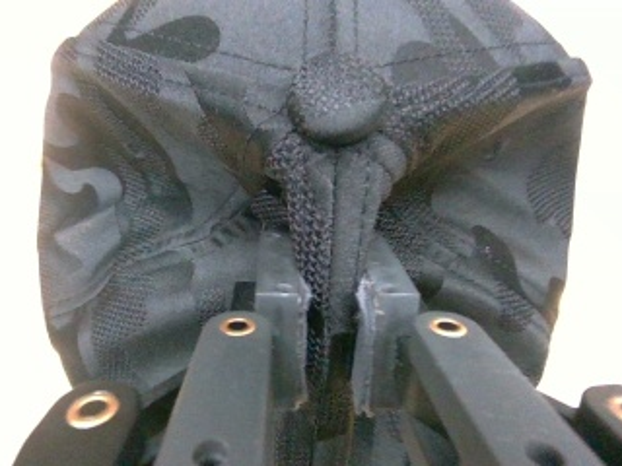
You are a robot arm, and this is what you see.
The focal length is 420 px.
| the surface at (556,263) / the surface at (449,375) distance | 8 cm |
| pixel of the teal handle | Not visible |
| sensor-to-surface at (286,183) distance | 9 cm |
| proximity winner the button vs the surface at (158,212) | The button |
